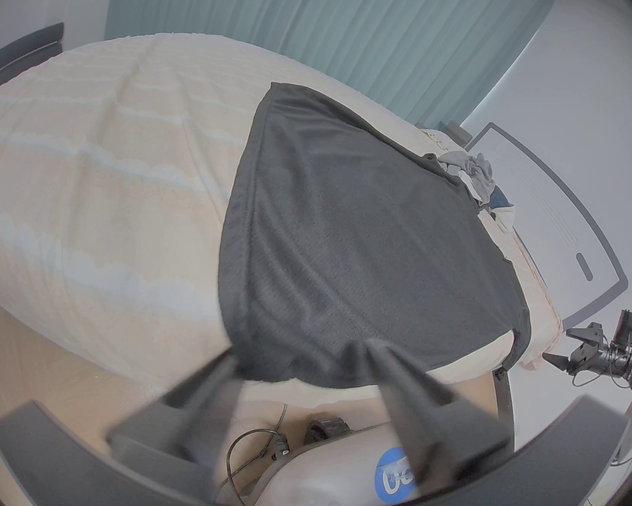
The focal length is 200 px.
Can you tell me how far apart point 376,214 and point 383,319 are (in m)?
0.102

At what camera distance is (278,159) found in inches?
6.02

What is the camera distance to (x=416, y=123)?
4.840 ft

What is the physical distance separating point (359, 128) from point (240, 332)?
0.407m

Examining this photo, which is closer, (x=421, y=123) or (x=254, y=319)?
(x=254, y=319)

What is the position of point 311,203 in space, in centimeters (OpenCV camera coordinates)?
(-0.3, -3.6, 14.5)

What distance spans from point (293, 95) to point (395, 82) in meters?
1.546

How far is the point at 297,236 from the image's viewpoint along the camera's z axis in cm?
12.4

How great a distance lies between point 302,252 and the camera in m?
0.120

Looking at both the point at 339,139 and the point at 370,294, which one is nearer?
the point at 370,294

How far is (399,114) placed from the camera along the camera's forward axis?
1410 millimetres

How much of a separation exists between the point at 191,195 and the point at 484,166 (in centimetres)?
82.7

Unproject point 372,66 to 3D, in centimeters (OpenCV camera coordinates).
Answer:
(43.1, -136.9, 108.6)

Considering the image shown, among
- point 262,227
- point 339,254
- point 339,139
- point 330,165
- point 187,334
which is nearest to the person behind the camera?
point 187,334

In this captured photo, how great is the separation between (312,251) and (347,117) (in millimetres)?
338

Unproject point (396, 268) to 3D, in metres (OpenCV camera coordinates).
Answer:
(0.067, 0.013, 0.159)

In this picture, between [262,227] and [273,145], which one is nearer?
[262,227]

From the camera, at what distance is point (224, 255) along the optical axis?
95mm

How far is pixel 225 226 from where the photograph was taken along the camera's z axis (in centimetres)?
10.3

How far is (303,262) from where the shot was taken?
0.115 metres

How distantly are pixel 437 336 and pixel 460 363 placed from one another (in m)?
0.082

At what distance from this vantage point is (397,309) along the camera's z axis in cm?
13.6

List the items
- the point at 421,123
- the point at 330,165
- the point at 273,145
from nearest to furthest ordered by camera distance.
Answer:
1. the point at 273,145
2. the point at 330,165
3. the point at 421,123
